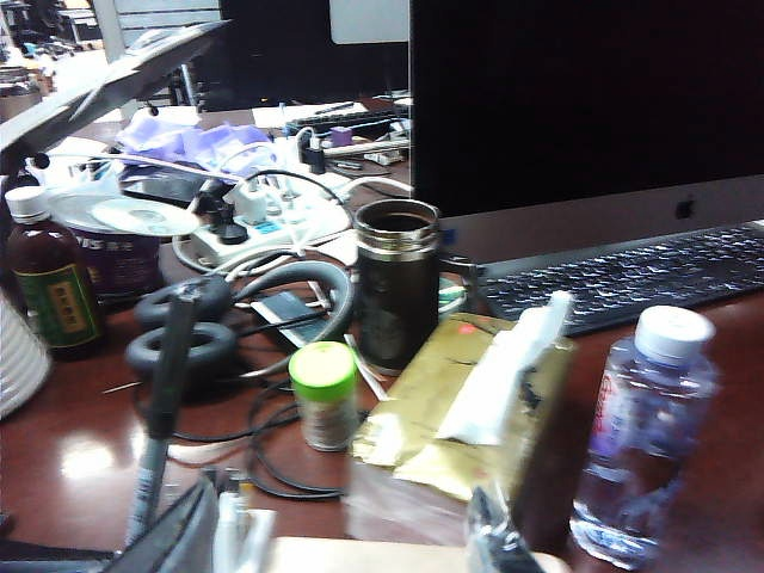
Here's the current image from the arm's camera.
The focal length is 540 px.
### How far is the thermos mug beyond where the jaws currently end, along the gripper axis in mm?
347 mm

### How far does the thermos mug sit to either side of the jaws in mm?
right: 10 mm

